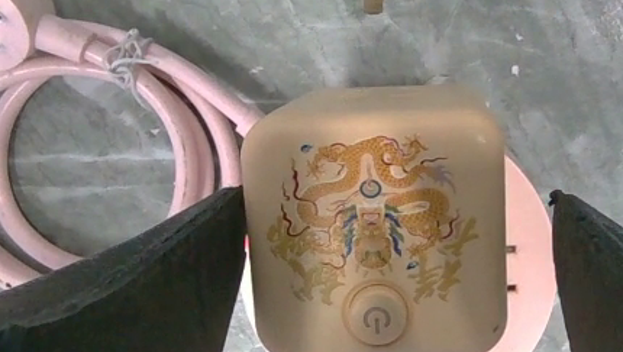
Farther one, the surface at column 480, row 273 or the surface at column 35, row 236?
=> the surface at column 35, row 236
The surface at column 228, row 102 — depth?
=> 213 mm
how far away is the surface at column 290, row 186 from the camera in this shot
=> 136 mm
